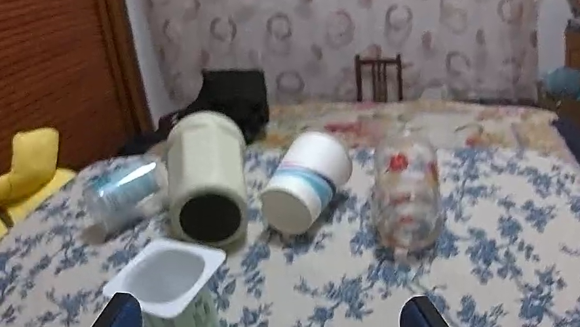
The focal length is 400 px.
**which way should the yellow plush toy move sideways to be horizontally centered in the image? one word please.**
right

**Does the white paper cup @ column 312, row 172 measure under 10 centimetres across? Yes or no?**
yes

**In relation to the white paper cup, is the yellow plush toy right or left in the image?**
left

**For the white paper cup to reach the yellow plush toy, which depth direction relative to the camera is needed: farther or closer?**
farther

